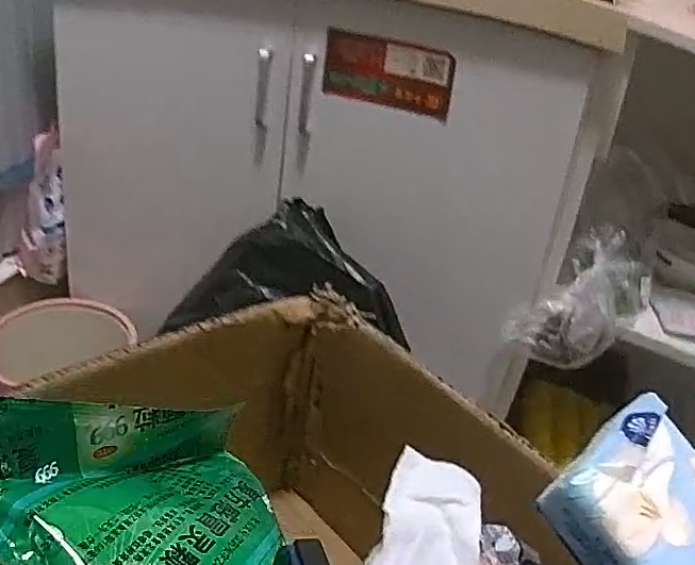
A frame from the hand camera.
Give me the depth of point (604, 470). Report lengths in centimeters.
14.1 centimeters

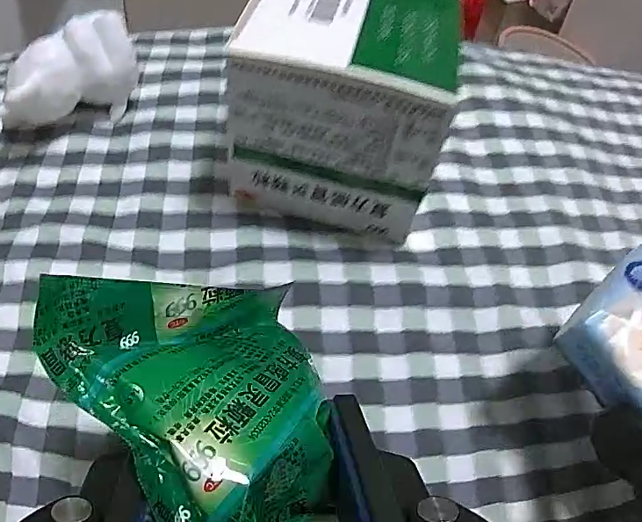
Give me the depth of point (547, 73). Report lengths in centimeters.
30.7 centimeters

